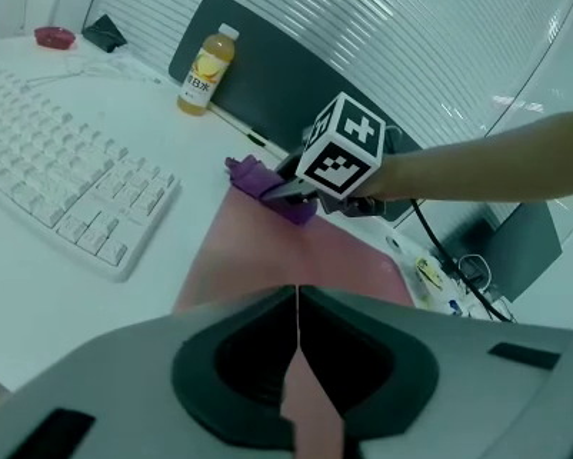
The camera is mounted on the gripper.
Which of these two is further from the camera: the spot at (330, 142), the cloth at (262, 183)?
cloth at (262, 183)
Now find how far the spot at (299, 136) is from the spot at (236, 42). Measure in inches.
10.8
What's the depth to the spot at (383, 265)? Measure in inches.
18.7
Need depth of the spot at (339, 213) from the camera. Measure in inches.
20.5
